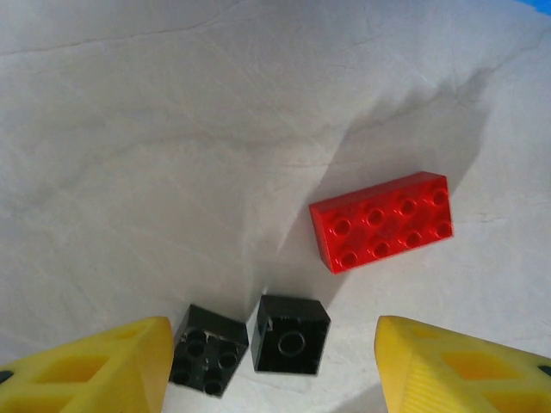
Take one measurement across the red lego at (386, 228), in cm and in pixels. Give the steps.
Physical size ≈ 3.4 cm
Edges: (374, 186), (394, 255)
Size in the image = √((394 − 374)² + (255 − 186)²) = 72 px
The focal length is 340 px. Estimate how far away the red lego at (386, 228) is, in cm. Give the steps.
Distance = focal length × physical size ÷ size in the image = 340 × 3.4 ÷ 72 = 16.1 cm
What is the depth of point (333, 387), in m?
0.20
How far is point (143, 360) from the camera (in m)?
0.07
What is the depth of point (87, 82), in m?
0.14
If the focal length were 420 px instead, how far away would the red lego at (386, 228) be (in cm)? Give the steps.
Distance = focal length × physical size ÷ size in the image = 420 × 3.4 ÷ 72 = 19.8 cm
